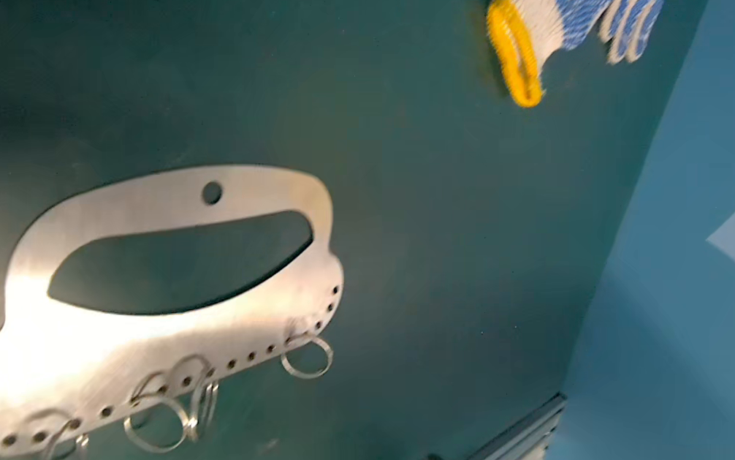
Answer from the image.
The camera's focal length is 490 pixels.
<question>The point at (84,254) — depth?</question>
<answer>The depth is 14.0 cm.</answer>
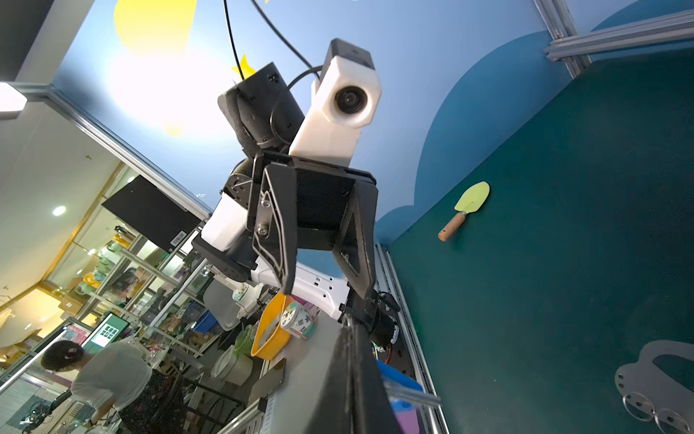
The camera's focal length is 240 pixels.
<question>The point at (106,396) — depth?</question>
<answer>The depth is 192.8 cm.</answer>
